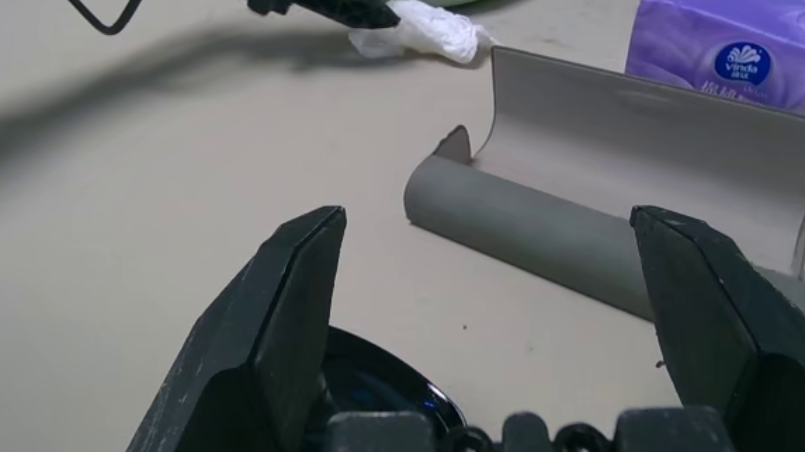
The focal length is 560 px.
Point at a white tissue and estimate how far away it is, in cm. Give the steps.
Pixel: (427, 28)
Opposite edges: (422, 53), (425, 5)
Apparent size = sqrt((425 - 422)^2 + (53 - 5)^2) = 48 px
Real size: about 3.1 cm
Depth = focal length * real size / apparent size = 560 * 3.1 / 48 = 36.2 cm
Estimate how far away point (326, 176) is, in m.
0.279
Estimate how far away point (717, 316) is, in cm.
8.8
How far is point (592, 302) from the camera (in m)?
0.211
